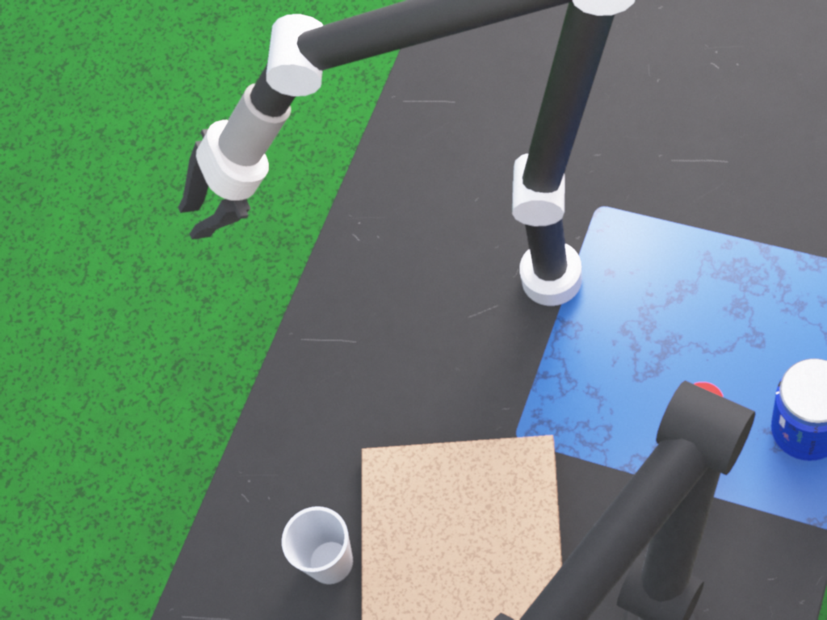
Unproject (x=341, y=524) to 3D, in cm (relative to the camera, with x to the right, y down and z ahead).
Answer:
(-7.4, 21.9, 149.4)

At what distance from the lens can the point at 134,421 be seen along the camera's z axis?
8.632 feet

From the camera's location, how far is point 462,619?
148.5 cm

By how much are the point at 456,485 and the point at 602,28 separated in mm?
545

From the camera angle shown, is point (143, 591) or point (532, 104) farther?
point (143, 591)

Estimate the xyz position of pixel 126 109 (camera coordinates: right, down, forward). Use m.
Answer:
(-0.578, -0.404, 2.952)

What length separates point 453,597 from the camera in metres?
1.497

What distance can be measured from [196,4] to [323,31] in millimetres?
1786

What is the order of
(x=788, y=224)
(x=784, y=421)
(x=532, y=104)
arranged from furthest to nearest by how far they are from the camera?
1. (x=532, y=104)
2. (x=788, y=224)
3. (x=784, y=421)

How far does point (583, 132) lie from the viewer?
175.0 centimetres

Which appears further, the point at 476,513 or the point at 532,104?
the point at 532,104

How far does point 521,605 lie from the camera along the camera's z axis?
4.865 ft

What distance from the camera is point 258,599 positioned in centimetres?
155.0

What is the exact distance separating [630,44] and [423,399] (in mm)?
524

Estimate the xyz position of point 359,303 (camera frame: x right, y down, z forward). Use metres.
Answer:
(-0.062, -0.008, 1.692)

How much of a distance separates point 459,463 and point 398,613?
0.172 m

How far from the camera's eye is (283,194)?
9.188 feet

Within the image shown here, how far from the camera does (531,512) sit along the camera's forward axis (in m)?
1.525

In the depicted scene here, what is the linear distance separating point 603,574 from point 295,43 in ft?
1.843

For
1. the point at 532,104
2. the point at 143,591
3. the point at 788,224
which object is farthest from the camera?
the point at 143,591

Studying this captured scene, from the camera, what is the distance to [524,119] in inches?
69.74

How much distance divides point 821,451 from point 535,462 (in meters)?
0.293
